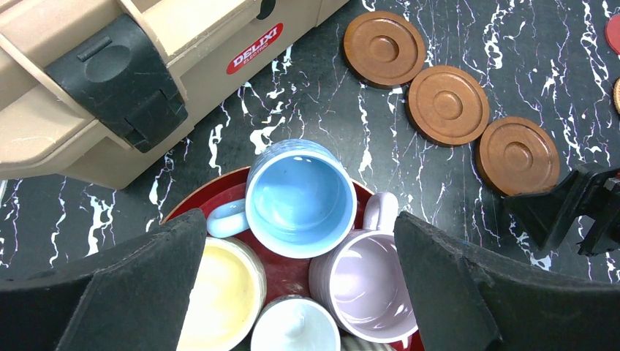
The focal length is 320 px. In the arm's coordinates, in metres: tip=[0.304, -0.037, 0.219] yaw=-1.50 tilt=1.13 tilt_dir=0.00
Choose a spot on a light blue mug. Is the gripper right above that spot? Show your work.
Light blue mug: at (297, 206)
Going straight down, the gripper lands at: (281, 235)
Error right in the image ≈ 0.018 m
Error up in the image ≈ 0.033 m
Image right, in the arm's axes = (cos(yaw), sin(yaw)) = (cos(-1.50), sin(-1.50)) = (0.071, -0.997)
Image up, in the arm's axes = (-sin(yaw), cos(yaw)) = (0.997, 0.071)
Move = error right × image right + error up × image up = 0.018 × (0.071, -0.997) + 0.033 × (0.997, 0.071) = (0.034, -0.016) m
New position = tip + move = (0.304, -0.037) + (0.034, -0.016) = (0.338, -0.053) m
Length of the move = √(0.034² + (-0.016)²) = 0.038 m
Lined up (within 0.02 m)? 0.038 ≥ 0.02, so no
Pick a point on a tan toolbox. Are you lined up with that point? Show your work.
Tan toolbox: at (121, 67)
Going straight down, the gripper lands at: (281, 235)
Error right in the image ≈ -0.094 m
Error up in the image ≈ 0.078 m
Image right, in the arm's axes = (cos(yaw), sin(yaw)) = (cos(-1.50), sin(-1.50)) = (0.071, -0.997)
Image up, in the arm's axes = (-sin(yaw), cos(yaw)) = (0.997, 0.071)
Move = error right × image right + error up × image up = -0.094 × (0.071, -0.997) + 0.078 × (0.997, 0.071) = (0.071, 0.099) m
New position = tip + move = (0.304, -0.037) + (0.071, 0.099) = (0.375, 0.062) m
Length of the move = √(0.071² + 0.099²) = 0.122 m
Lined up (within 0.02 m)? 0.122 ≥ 0.02, so no
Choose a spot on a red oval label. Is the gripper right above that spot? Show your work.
Red oval label: at (251, 53)
Going straight down, the gripper lands at: (281, 235)
Error right in the image ≈ -0.033 m
Error up in the image ≈ 0.179 m
Image right, in the arm's axes = (cos(yaw), sin(yaw)) = (cos(-1.50), sin(-1.50)) = (0.071, -0.997)
Image up, in the arm's axes = (-sin(yaw), cos(yaw)) = (0.997, 0.071)
Move = error right × image right + error up × image up = -0.033 × (0.071, -0.997) + 0.179 × (0.997, 0.071) = (0.176, 0.046) m
New position = tip + move = (0.304, -0.037) + (0.176, 0.046) = (0.480, 0.009) m
Length of the move = √(0.176² + 0.046²) = 0.182 m
Lined up (within 0.02 m)? 0.182 ≥ 0.02, so no
